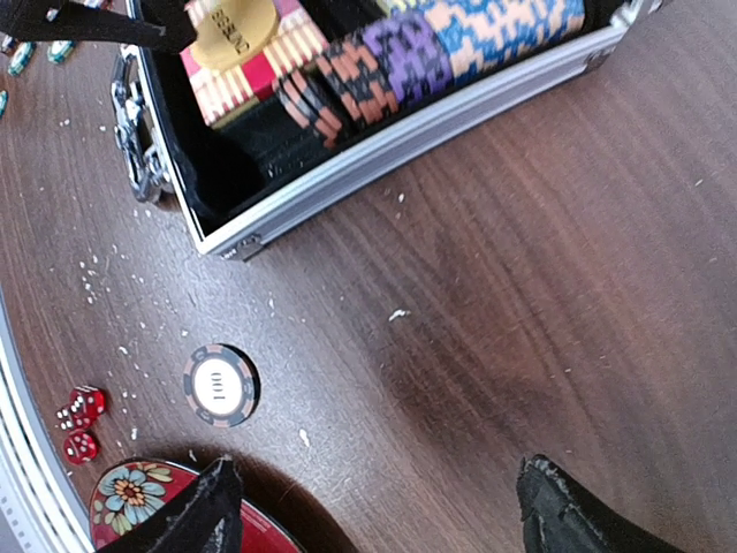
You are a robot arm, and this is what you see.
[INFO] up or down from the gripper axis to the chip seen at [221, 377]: down
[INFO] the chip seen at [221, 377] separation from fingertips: 10.4 cm
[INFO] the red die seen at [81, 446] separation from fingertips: 19.6 cm
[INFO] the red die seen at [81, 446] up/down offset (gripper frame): down: 7.4 cm
